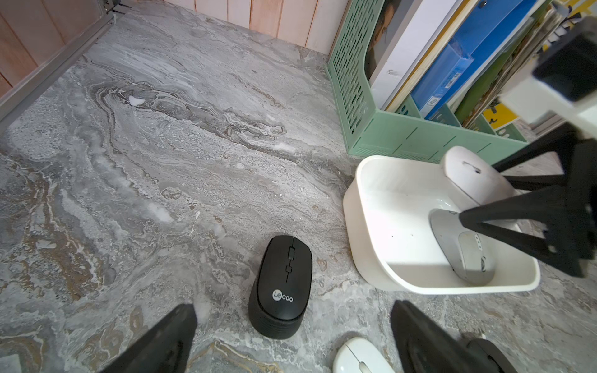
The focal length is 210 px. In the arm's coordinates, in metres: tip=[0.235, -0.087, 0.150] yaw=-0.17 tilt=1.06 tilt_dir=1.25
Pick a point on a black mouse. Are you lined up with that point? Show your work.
Black mouse: at (278, 298)
Going straight down, the gripper lands at: (260, 322)
Error right in the picture: about 0.015 m
Error up in the picture: about 0.018 m
Picture right, in the arm's axes = (cos(yaw), sin(yaw)) = (cos(-0.17), sin(-0.17)) = (0.986, -0.169)
Picture up, in the arm's axes = (-sin(yaw), cos(yaw)) = (0.169, 0.986)
Move = error right * picture right + error up * picture up = 0.015 * (0.986, -0.169) + 0.018 * (0.169, 0.986) = (0.018, 0.015) m
Goal = tip + move = (0.235, -0.087) + (0.018, 0.015) = (0.253, -0.072) m
Length of the move = sqrt(0.018^2 + 0.015^2) = 0.023 m
Lined up (within 0.02 m)? 0.023 >= 0.02, so no
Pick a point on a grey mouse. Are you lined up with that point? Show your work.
Grey mouse: at (467, 249)
Going straight down, the gripper lands at: (260, 322)
Error right in the picture: about 0.271 m
Error up in the picture: about 0.080 m
Picture right, in the arm's axes = (cos(yaw), sin(yaw)) = (cos(-0.17), sin(-0.17)) = (0.986, -0.169)
Picture up, in the arm's axes = (-sin(yaw), cos(yaw)) = (0.169, 0.986)
Move = error right * picture right + error up * picture up = 0.271 * (0.986, -0.169) + 0.080 * (0.169, 0.986) = (0.281, 0.033) m
Goal = tip + move = (0.235, -0.087) + (0.281, 0.033) = (0.516, -0.054) m
Length of the move = sqrt(0.281^2 + 0.033^2) = 0.283 m
Lined up (within 0.02 m)? 0.283 >= 0.02, so no
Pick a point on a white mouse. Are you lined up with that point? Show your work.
White mouse: at (359, 358)
Going straight down, the gripper lands at: (260, 322)
Error right in the picture: about 0.099 m
Error up in the picture: about -0.028 m
Picture right, in the arm's axes = (cos(yaw), sin(yaw)) = (cos(-0.17), sin(-0.17)) = (0.986, -0.169)
Picture up, in the arm's axes = (-sin(yaw), cos(yaw)) = (0.169, 0.986)
Move = error right * picture right + error up * picture up = 0.099 * (0.986, -0.169) + (-0.028) * (0.169, 0.986) = (0.093, -0.044) m
Goal = tip + move = (0.235, -0.087) + (0.093, -0.044) = (0.328, -0.131) m
Length of the move = sqrt(0.093^2 + (-0.044)^2) = 0.103 m
Lined up (within 0.02 m)? 0.103 >= 0.02, so no
